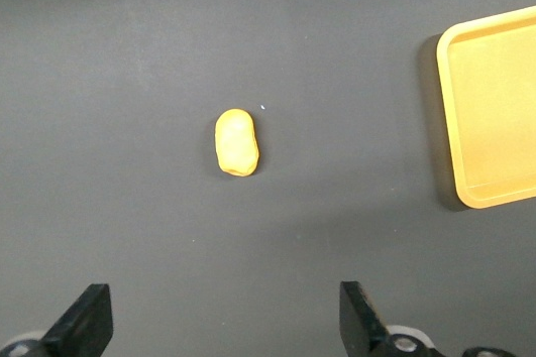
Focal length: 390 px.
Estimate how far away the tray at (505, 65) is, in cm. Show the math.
Actual size ≈ 26.2 cm
Edge pixels: (502, 14), (527, 196)
Size in the image = √((527 − 502)² + (196 − 14)²) = 184 px
Depth = focal length × actual size / size in the image = 390 × 26.2 / 184 = 55.5 cm
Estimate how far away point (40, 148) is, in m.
0.562
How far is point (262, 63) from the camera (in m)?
0.551
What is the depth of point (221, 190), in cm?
57.7
